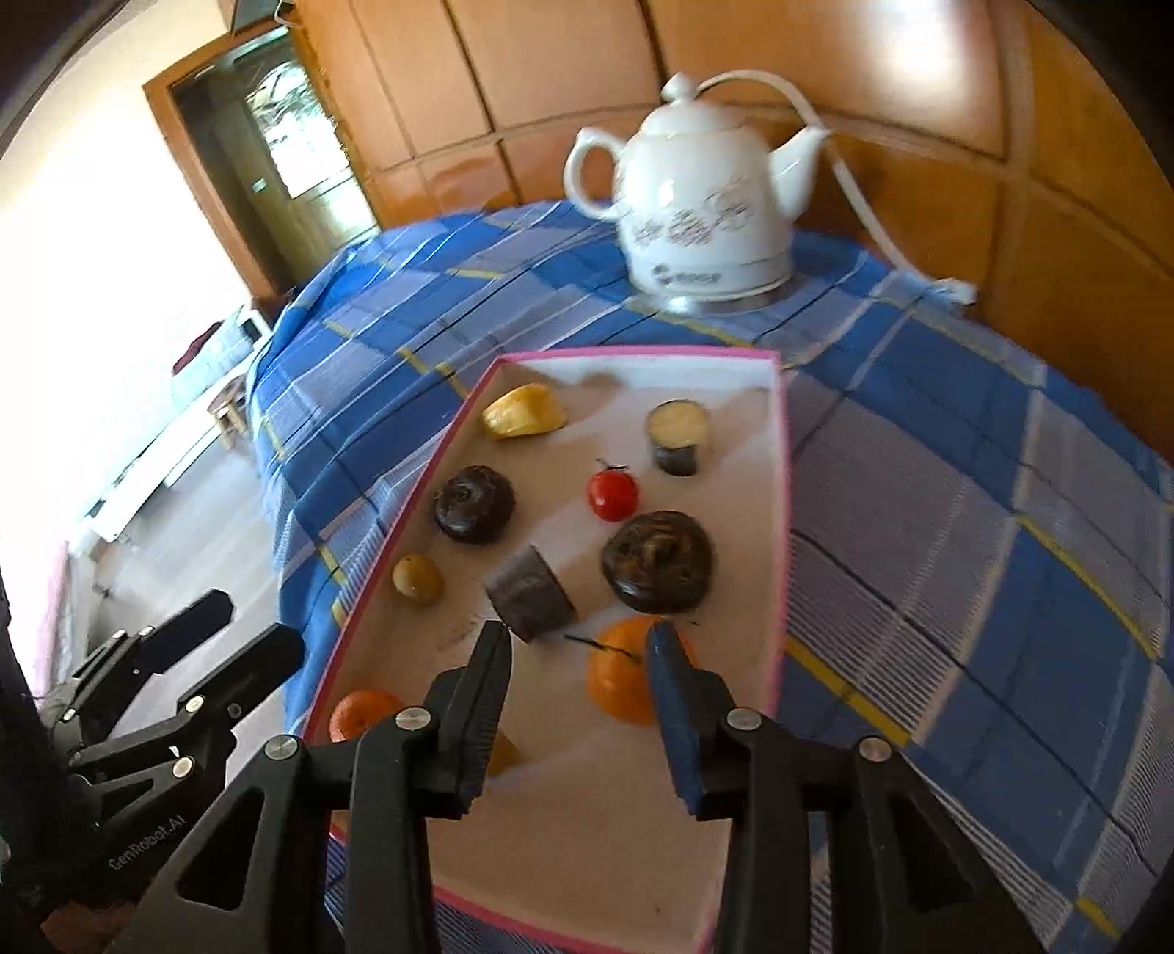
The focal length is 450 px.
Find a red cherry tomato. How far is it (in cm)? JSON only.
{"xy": [613, 494], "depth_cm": 21.4}
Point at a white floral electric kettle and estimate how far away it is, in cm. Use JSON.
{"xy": [703, 210], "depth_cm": 25.9}
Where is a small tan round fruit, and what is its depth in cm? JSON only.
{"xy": [417, 577], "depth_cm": 21.3}
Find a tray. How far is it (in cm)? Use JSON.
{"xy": [577, 849], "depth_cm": 14.0}
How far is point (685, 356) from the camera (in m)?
0.259
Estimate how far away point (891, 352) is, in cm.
25.5
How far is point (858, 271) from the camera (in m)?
0.332
